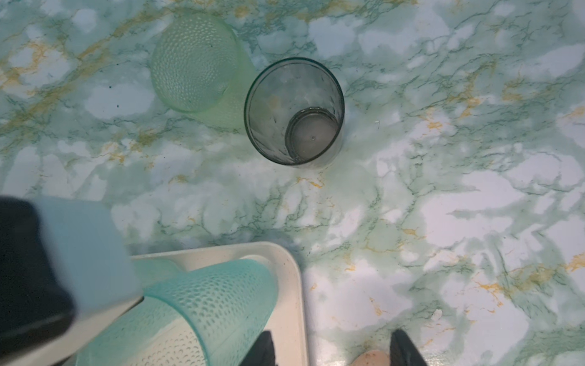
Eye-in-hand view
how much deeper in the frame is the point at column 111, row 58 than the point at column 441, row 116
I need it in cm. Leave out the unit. 10
